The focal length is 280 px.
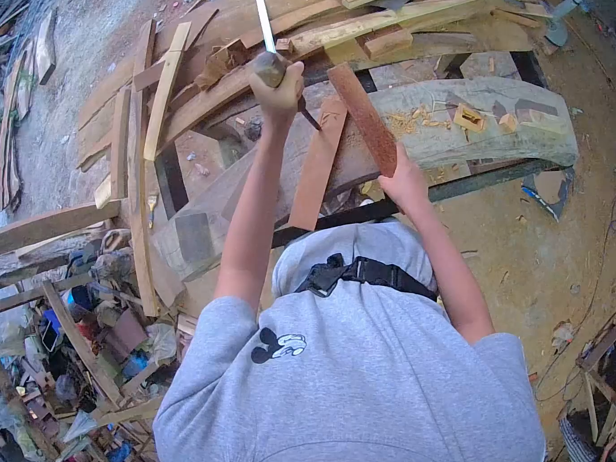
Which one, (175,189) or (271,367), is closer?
(271,367)

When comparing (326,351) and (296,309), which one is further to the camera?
(296,309)

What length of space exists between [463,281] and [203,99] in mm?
646

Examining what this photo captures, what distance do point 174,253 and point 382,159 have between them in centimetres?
48.1

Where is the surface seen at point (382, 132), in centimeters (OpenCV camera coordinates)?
(12.5, -16.7, 43.7)

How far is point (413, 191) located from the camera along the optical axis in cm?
40.2

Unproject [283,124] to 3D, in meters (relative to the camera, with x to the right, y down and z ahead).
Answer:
(-0.031, -0.134, 0.327)

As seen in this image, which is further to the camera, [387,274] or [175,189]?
[175,189]

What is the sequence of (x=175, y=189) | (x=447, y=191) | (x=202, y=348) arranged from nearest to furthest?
(x=202, y=348), (x=447, y=191), (x=175, y=189)

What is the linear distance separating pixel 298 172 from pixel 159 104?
406 mm

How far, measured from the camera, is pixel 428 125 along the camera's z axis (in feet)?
1.537

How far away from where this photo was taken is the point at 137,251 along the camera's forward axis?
615 mm

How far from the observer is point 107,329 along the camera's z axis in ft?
4.213

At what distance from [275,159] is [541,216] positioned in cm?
154.3

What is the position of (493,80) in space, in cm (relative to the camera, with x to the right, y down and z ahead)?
(39.7, -32.9, 42.7)

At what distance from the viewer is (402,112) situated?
473 mm

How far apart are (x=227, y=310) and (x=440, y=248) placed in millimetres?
291

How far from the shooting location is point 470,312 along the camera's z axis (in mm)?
317

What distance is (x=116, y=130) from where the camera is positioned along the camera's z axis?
0.613 m

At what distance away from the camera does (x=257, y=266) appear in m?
0.348

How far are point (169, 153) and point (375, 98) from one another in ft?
1.767

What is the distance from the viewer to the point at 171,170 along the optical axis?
2.186 feet

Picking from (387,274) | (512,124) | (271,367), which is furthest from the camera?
(512,124)
